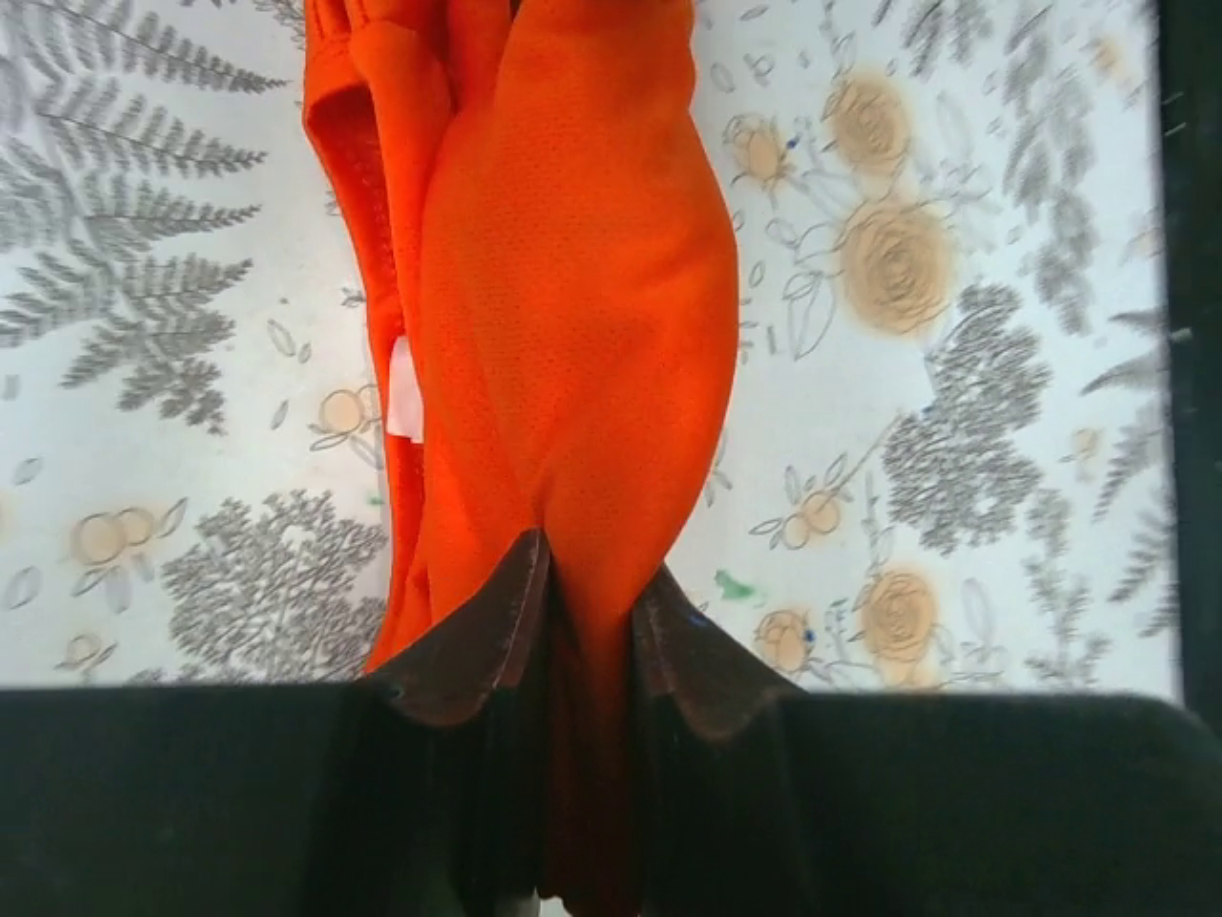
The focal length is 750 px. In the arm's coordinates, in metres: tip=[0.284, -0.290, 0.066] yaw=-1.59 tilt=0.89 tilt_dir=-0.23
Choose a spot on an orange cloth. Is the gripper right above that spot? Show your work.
Orange cloth: at (520, 170)
Spot straight below the gripper: (545, 531)
Gap right in the picture ≈ -0.017 m
Gap up in the picture ≈ 0.069 m
Picture right, in the arm's axes = (cos(yaw), sin(yaw)) = (cos(-1.59), sin(-1.59)) = (-0.019, -1.000)
Picture up, in the arm's axes = (-sin(yaw), cos(yaw)) = (1.000, -0.019)
Move = gap right × picture right + gap up × picture up = -0.017 × (-0.019, -1.000) + 0.069 × (1.000, -0.019) = (0.069, 0.016) m
Target = tip + move = (0.284, -0.290) + (0.069, 0.016) = (0.353, -0.274) m
Length of the move = √(0.069² + 0.016²) = 0.071 m
Lined up (within 0.02 m)? 0.071 ≥ 0.02, so no
